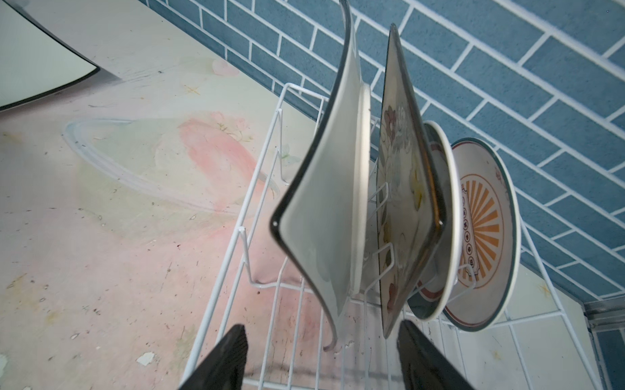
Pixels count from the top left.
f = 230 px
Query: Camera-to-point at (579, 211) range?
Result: 34.8 cm
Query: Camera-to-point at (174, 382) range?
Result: 19.8 cm
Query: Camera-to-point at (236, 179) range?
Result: 33.5 cm
